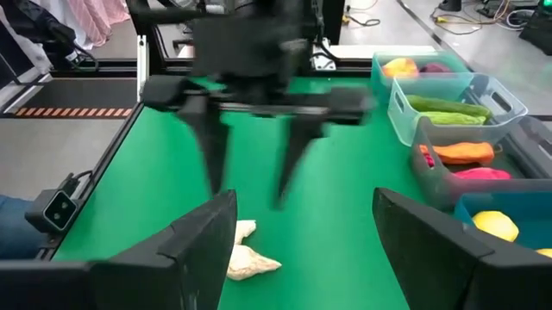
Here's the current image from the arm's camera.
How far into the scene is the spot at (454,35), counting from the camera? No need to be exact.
301cm.

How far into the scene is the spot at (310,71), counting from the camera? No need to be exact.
71cm.

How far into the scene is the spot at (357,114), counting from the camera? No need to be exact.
20cm.

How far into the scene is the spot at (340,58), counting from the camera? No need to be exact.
76cm.

